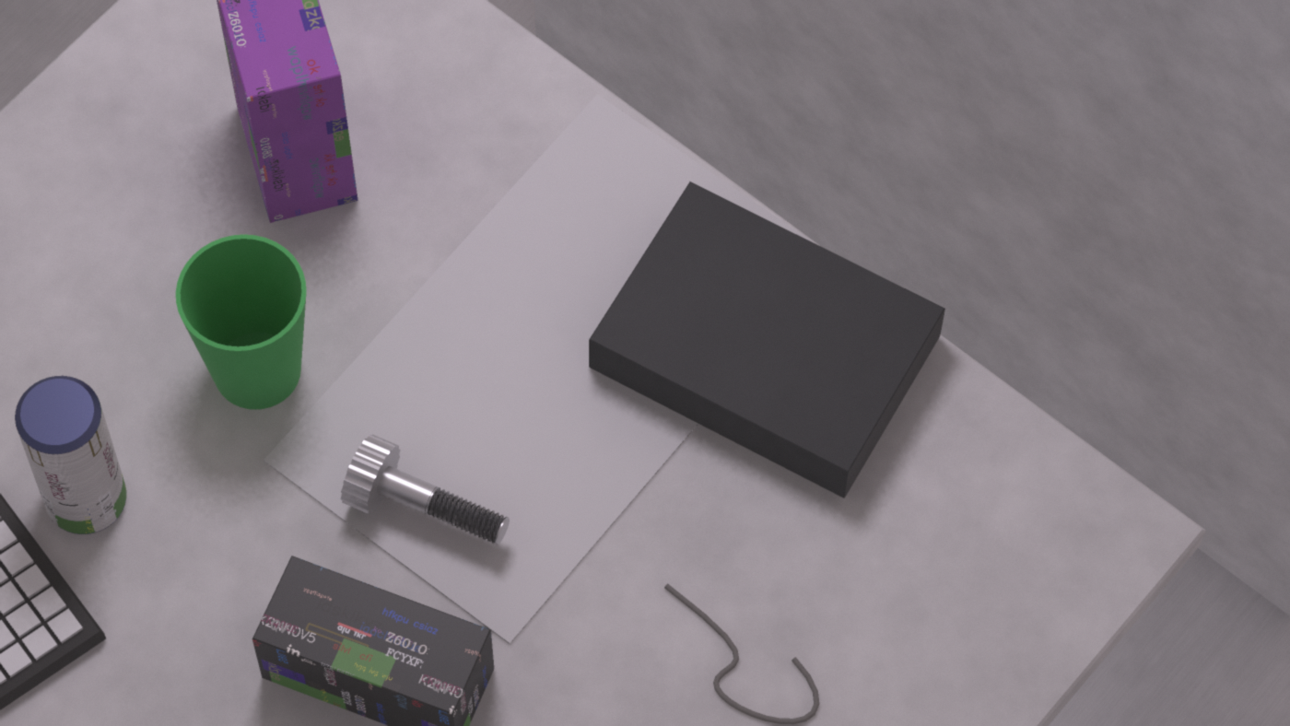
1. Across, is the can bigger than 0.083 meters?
no
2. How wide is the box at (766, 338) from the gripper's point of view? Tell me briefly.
Edge to edge, the box at (766, 338) spans 0.20 meters.
